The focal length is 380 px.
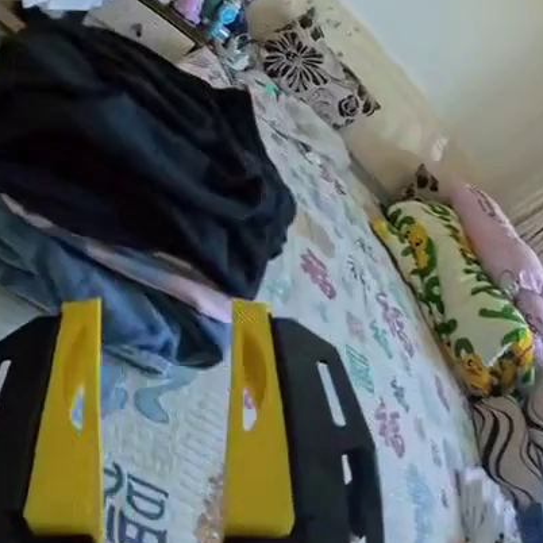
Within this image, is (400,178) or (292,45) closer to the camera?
(292,45)

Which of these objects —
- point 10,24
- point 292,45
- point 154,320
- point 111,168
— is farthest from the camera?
point 292,45

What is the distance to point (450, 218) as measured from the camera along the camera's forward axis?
2036mm

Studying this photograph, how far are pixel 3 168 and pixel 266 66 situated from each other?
77.36 inches

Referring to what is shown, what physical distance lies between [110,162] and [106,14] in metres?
1.941

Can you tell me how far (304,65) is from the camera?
193.0 centimetres

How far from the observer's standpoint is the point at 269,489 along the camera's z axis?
0.067 metres

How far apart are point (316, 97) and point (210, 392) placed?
1.928m

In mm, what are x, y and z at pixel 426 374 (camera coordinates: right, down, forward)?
(549, 340, 1263)

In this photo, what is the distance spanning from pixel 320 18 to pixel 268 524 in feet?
8.438

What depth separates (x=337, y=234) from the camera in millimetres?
1312

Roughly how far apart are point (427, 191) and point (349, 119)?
711 millimetres

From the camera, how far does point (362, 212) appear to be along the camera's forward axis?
1.876m

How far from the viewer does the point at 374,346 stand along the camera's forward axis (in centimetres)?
99.8

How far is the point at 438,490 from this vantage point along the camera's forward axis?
34.20 inches

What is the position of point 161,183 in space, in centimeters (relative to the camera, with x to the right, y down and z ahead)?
(-7.3, -6.1, 24.8)

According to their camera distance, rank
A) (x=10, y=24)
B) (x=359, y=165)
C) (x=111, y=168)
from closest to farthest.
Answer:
(x=111, y=168)
(x=10, y=24)
(x=359, y=165)

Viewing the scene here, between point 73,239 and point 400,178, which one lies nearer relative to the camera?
point 73,239

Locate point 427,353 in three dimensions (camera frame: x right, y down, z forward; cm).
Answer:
(62.2, 30.3, 144.0)

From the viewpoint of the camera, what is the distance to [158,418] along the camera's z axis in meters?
0.376

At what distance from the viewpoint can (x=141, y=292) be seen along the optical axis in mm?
295

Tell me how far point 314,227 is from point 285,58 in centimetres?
124.0

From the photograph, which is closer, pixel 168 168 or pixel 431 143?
pixel 168 168
